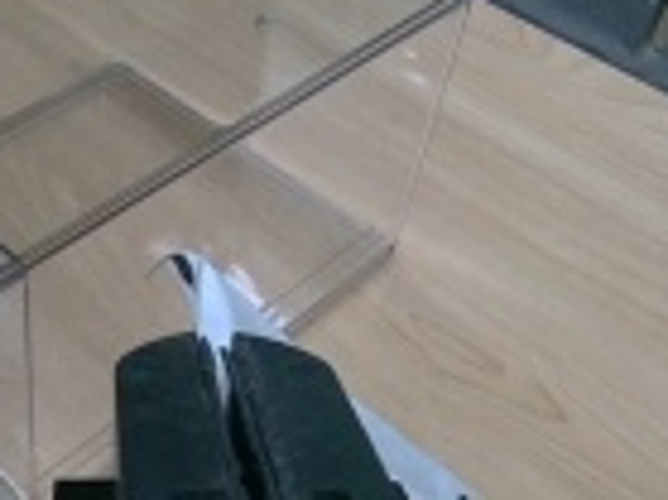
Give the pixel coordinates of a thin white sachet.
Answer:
(204,295)

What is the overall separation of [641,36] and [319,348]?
4.650 ft

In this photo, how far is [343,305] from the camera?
14.82 inches

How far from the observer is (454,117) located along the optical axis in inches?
18.26

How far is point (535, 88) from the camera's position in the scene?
1.597 feet

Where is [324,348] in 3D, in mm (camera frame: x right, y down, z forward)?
(-4, 34, 360)

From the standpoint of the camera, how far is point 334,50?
1.203 feet

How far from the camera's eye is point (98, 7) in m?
0.430

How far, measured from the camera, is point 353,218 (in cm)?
34.6

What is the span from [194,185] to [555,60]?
0.954ft

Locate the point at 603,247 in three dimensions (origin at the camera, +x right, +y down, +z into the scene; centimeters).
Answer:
(9.7, 0.0, 41.9)

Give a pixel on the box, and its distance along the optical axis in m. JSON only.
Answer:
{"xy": [69, 16], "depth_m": 0.420}

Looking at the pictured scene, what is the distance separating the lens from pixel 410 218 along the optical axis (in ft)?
1.362

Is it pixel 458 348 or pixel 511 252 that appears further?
pixel 511 252

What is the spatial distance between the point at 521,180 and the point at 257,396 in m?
0.356

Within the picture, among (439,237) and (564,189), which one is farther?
(564,189)

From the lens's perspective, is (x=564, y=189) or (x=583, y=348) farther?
(x=564, y=189)

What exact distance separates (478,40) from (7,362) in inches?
13.04

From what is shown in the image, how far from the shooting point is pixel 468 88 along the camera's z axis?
1.576 ft
